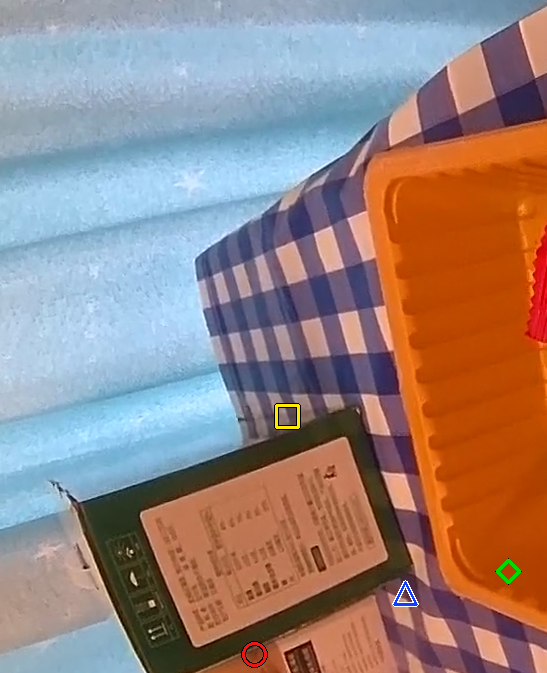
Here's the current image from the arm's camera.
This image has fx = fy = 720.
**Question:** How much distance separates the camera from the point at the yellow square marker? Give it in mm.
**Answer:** ~618 mm

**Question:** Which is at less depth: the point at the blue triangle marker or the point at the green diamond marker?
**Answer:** the point at the green diamond marker

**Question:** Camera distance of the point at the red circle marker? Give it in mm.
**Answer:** ~536 mm

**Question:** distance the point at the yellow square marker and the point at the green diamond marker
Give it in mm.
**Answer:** ~310 mm

